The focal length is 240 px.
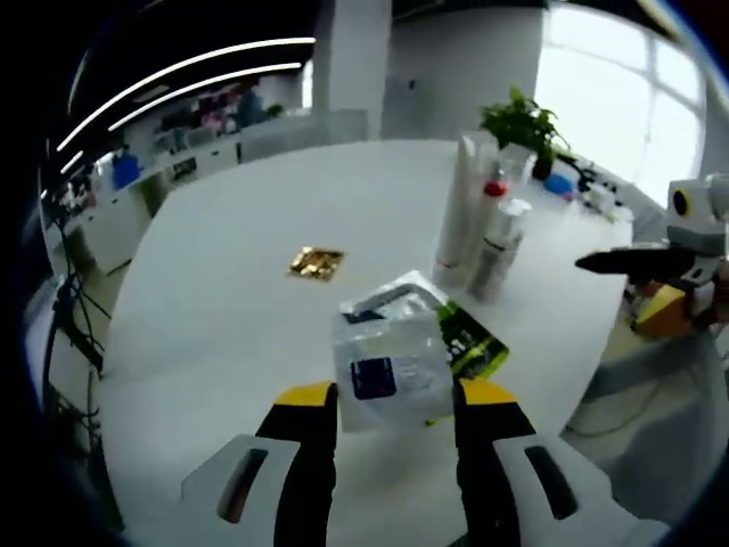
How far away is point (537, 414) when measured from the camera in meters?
0.176

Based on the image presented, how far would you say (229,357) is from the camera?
20.5 centimetres

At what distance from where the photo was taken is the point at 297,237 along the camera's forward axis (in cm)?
37.1

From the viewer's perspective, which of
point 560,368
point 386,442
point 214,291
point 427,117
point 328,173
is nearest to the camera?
point 386,442

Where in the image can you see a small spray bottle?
(499, 245)

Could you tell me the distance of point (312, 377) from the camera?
0.665ft

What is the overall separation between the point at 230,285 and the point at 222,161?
1.977 meters

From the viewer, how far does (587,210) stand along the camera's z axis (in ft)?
2.169

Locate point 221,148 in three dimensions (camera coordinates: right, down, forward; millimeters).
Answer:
(-1409, -1112, 1449)

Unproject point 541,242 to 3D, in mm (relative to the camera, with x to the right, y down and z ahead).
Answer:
(311, -78, 418)

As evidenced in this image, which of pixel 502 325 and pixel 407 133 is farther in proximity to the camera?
pixel 407 133

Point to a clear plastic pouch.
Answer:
(387,359)

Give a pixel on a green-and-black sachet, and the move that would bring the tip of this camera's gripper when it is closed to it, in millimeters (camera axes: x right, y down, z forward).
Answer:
(474,341), offset (92, 13, 113)

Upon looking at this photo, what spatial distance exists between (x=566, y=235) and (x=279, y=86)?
5.717 metres

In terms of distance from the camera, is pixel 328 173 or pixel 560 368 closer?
pixel 560 368

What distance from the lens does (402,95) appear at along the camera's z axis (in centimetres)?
247.7

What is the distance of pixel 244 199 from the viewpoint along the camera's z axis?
0.493 metres

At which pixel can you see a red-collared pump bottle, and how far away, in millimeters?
(492, 199), 247 millimeters

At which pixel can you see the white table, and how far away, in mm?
(216, 285), 279 mm

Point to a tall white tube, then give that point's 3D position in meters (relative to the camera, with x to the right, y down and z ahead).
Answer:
(461, 205), at (0.074, -0.076, 0.230)

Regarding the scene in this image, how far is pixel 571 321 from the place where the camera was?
0.262m

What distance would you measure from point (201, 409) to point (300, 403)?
0.580 feet

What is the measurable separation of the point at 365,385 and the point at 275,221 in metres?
0.388
